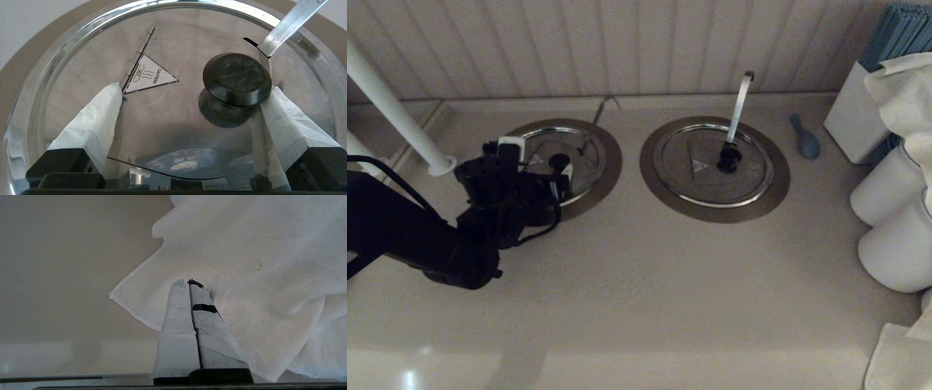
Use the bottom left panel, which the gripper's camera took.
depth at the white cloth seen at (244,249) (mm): 166
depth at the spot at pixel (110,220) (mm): 208
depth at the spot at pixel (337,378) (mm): 168
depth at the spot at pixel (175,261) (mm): 198
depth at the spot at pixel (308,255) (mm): 151
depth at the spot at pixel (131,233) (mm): 206
